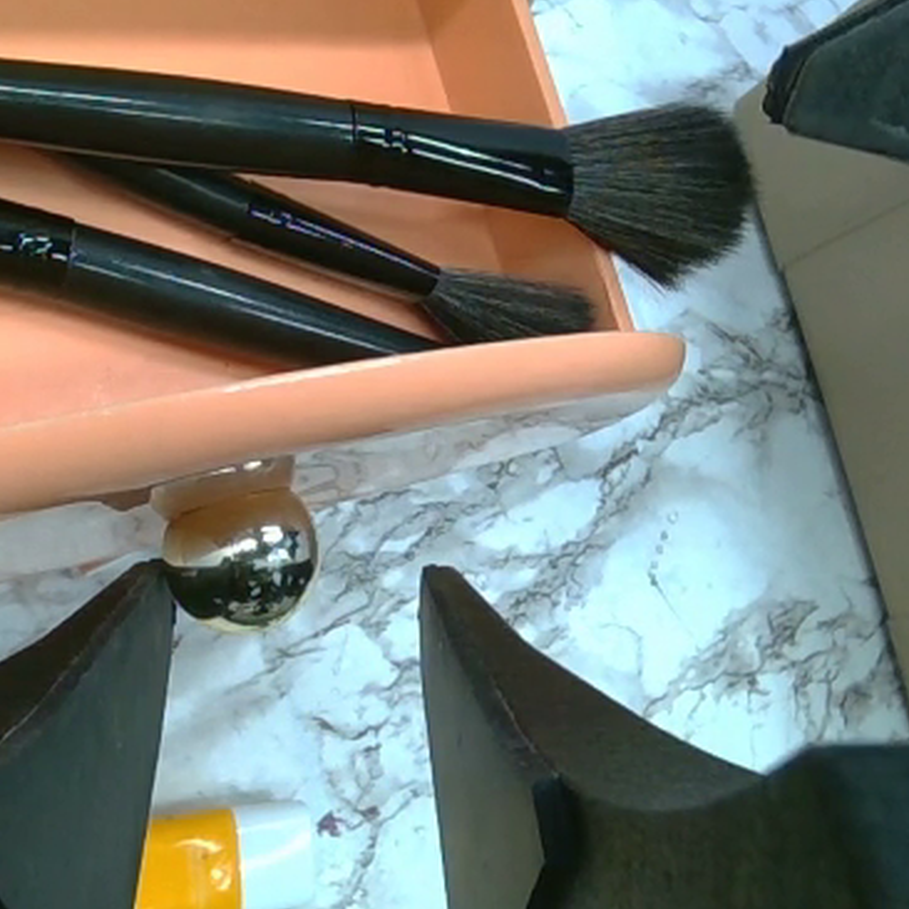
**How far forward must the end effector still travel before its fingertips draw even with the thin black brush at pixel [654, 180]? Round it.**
Looks like 0.08 m.

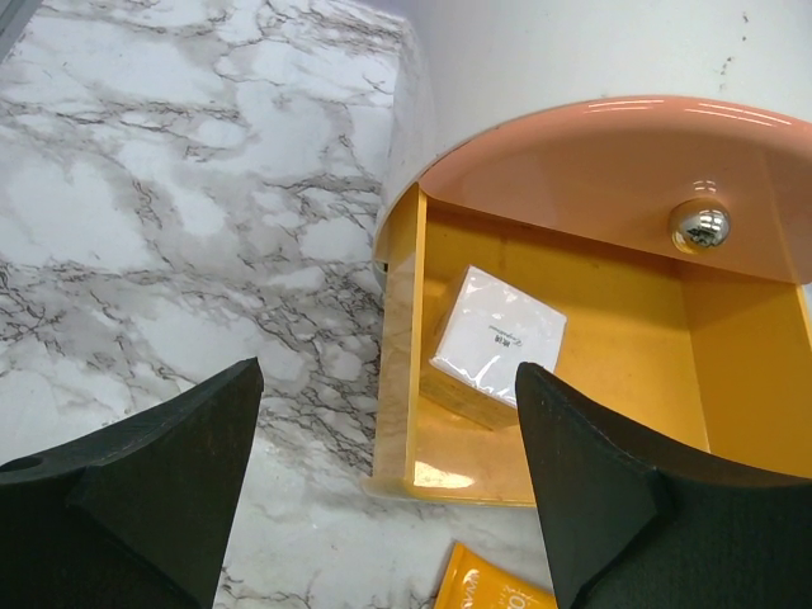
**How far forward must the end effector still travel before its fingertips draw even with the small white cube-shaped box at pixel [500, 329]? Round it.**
Looks like 0.06 m.

